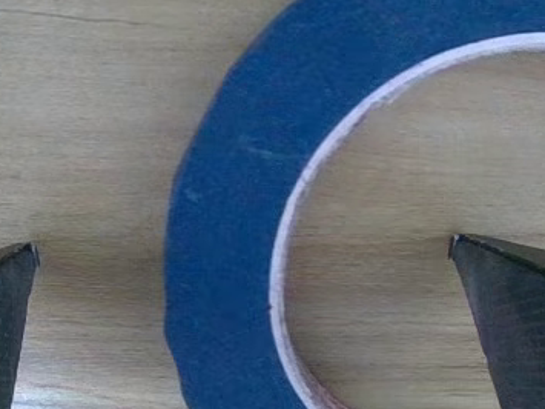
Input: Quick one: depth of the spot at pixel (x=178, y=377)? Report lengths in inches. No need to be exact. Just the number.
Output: 4
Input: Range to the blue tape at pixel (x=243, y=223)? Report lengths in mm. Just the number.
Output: 96
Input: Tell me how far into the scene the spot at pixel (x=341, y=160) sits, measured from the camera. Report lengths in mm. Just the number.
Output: 105
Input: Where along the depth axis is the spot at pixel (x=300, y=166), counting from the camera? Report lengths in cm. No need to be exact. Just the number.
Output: 9
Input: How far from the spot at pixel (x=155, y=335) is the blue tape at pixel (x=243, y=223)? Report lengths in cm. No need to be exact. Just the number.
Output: 3
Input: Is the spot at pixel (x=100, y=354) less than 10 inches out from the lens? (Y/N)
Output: Y
